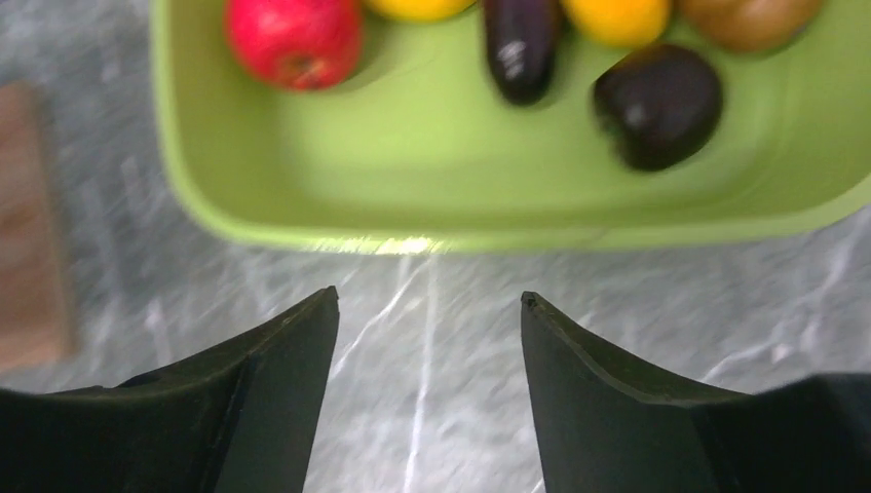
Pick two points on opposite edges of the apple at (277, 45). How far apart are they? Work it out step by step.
True size ~ 7.4 cm
Edges: (229, 45), (361, 45)
Size in pixels = 361 - 229 = 132 px
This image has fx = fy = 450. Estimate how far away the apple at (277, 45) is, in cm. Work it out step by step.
Distance from the camera = focal length * true size / size in pixels = 450 * 7.4 / 132 = 25.2 cm
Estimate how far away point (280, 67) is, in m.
0.257
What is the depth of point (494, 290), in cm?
28.1
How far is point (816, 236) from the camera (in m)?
0.246
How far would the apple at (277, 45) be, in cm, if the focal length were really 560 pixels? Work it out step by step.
Distance from the camera = focal length * true size / size in pixels = 560 * 7.4 / 132 = 31.4 cm
